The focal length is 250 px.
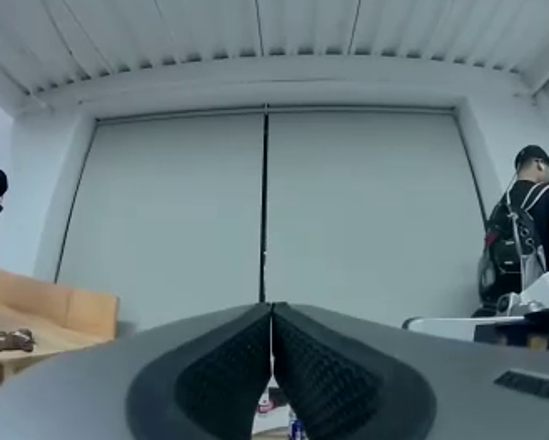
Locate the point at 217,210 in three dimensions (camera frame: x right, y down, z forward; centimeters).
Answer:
(-41.6, -6.3, 182.1)

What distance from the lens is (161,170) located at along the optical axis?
6.337ft

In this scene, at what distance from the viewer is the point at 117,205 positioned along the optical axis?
1.869 metres

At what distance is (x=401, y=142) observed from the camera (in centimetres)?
190.2

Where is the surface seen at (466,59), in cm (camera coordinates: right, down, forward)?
(178.7, -140.6, 169.5)

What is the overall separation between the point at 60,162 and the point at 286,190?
77.91 inches

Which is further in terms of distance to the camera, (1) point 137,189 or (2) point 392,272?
(1) point 137,189

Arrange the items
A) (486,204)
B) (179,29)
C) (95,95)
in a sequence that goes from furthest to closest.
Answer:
(95,95) → (486,204) → (179,29)

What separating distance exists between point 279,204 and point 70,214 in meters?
1.845

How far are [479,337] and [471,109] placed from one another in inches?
95.90

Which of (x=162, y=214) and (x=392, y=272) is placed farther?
(x=162, y=214)

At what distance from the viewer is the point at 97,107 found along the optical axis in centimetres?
197.6

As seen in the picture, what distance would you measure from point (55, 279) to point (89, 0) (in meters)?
2.251

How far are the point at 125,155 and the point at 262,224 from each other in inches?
54.94

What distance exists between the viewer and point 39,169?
1.754 metres

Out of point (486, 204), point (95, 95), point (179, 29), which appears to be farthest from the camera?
point (95, 95)

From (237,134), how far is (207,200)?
62.3cm

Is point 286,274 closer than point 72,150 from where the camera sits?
Yes

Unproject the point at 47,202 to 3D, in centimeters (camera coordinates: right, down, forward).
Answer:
(-188.5, -8.7, 165.8)

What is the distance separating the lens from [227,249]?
174.4 centimetres

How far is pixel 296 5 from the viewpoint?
1388 millimetres

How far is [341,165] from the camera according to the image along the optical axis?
1.869 metres

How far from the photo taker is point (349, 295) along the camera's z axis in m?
1.619
